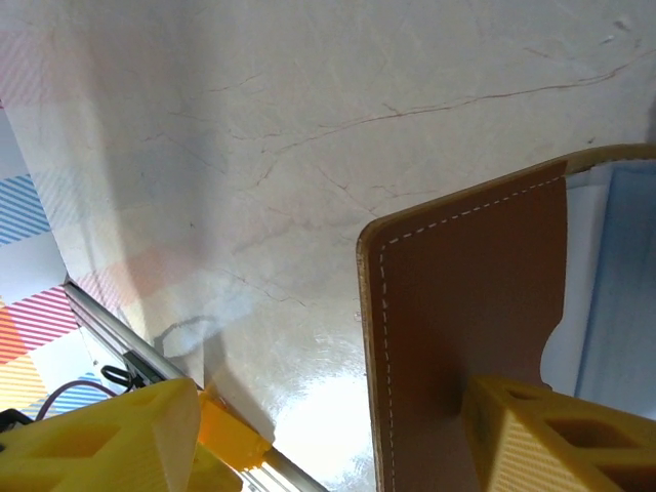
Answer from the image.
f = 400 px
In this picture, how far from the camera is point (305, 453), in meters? 0.281
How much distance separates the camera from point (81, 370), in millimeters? 698
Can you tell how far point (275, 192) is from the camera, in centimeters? 19.6
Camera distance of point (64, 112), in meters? 0.346
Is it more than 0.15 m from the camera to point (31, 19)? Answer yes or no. yes
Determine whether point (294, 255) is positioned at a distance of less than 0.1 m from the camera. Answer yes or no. no
